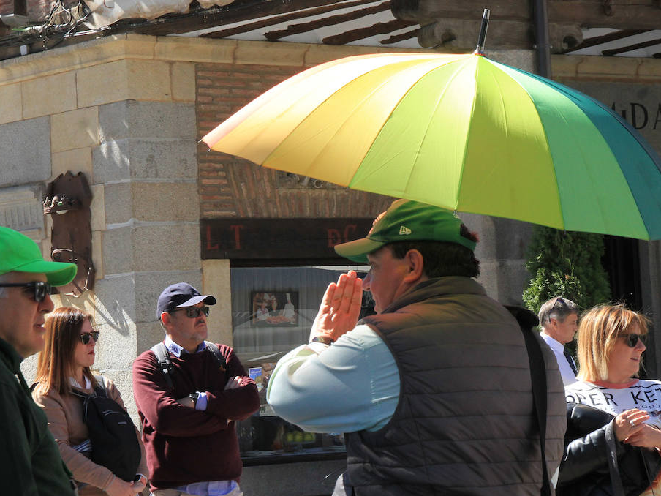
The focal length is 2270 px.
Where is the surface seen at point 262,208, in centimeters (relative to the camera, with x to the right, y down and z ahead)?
(-59, -34, 1960)

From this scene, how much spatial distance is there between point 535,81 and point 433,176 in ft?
2.80

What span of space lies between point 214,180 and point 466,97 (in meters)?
13.2

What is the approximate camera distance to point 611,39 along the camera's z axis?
2133cm

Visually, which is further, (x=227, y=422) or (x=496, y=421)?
(x=227, y=422)

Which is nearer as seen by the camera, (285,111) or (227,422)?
(285,111)

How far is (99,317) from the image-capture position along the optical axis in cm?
1896

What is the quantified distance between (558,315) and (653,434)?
6.26 m

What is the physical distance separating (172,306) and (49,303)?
507 centimetres

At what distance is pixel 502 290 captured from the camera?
1727cm

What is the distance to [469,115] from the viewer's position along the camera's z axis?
236 inches

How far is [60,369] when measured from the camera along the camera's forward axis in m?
10.5

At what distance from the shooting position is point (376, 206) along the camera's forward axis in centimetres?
2054

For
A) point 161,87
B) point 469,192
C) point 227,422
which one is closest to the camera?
point 469,192

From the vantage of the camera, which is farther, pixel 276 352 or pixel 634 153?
pixel 276 352

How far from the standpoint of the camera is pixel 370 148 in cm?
624

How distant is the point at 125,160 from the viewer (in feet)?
61.3

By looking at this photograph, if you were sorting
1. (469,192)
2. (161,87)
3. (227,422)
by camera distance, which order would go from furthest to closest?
(161,87) → (227,422) → (469,192)

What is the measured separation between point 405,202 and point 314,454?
13.4 metres

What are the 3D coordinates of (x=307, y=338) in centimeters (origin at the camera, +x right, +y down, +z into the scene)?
(-20, 79, 1980)

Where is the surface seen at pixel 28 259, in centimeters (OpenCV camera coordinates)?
(-83, 3, 624)

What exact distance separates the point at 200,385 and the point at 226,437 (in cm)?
33

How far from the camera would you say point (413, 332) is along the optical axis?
5.88 meters
